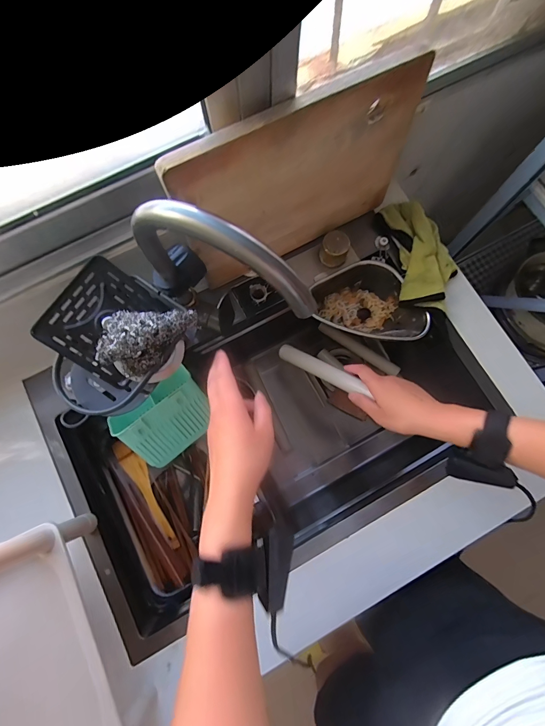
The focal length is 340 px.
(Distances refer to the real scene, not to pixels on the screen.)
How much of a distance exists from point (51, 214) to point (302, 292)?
1.035ft

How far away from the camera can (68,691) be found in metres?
0.493

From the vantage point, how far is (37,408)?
55.5 centimetres

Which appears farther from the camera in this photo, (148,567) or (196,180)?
(148,567)

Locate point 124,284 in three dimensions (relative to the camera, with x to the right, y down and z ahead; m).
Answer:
(-0.187, -0.099, 0.432)

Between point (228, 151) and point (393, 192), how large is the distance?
1.258 ft

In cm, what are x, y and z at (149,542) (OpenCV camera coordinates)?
(-20.4, 29.9, 56.8)

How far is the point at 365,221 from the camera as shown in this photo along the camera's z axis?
0.637m

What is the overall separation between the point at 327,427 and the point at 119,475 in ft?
1.779

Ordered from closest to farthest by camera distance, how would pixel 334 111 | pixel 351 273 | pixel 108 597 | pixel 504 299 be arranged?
pixel 334 111, pixel 108 597, pixel 351 273, pixel 504 299

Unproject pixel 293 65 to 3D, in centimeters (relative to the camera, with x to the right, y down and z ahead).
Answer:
(2.1, -30.1, 34.5)

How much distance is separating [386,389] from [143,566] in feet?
1.547

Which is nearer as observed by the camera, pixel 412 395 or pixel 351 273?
pixel 412 395

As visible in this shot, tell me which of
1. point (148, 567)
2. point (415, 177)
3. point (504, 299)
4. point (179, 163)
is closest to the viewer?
point (179, 163)

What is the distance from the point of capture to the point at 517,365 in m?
0.559

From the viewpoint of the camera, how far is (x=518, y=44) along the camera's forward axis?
0.500m

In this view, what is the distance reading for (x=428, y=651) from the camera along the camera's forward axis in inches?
17.75

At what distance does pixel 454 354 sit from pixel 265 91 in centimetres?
47.5

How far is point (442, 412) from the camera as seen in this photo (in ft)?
1.350

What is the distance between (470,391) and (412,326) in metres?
0.148

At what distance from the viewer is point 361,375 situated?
19.55 inches

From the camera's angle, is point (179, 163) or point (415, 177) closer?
point (179, 163)

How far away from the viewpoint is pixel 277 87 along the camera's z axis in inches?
14.25
